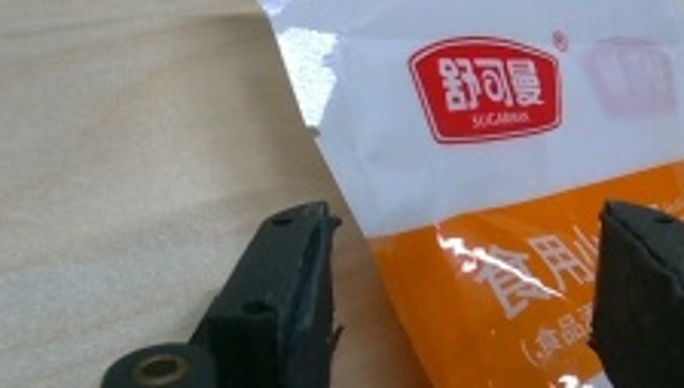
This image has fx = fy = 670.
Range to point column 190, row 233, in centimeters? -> 11.3
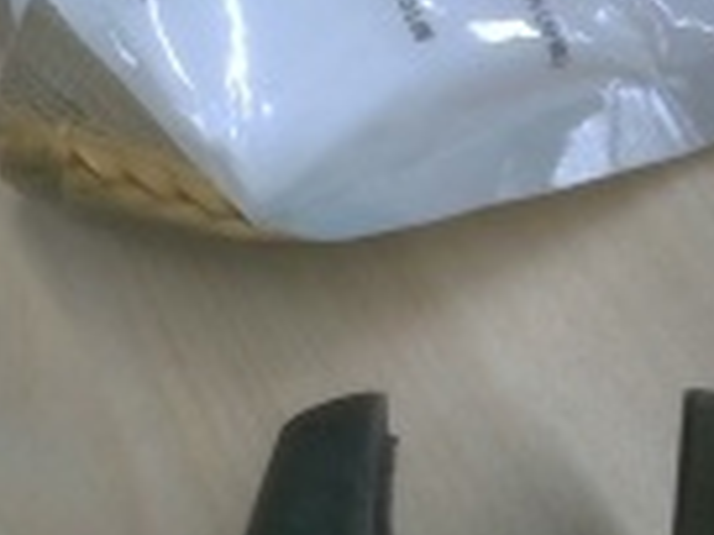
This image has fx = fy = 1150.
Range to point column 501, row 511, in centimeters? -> 12.0
